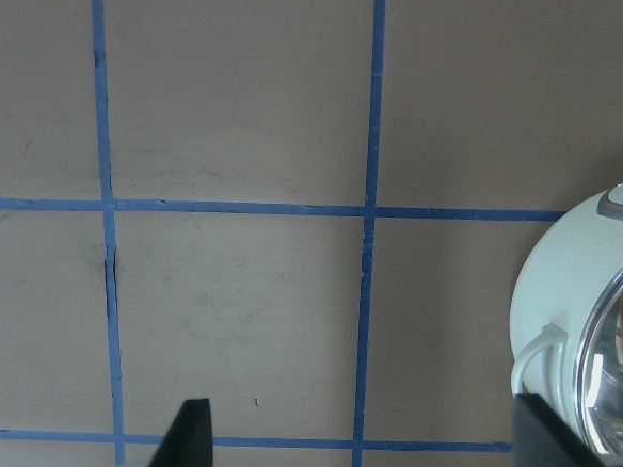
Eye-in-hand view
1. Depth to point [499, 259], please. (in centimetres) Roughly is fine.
46 cm.
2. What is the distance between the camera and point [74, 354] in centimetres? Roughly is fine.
49 cm.
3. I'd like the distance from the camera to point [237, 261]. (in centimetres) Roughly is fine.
46 cm.
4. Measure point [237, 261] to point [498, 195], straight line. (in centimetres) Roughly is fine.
25 cm.
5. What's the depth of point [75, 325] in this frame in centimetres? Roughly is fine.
48 cm.
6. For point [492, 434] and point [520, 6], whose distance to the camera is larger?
Point [492, 434].
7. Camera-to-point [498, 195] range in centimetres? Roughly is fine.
45 cm.
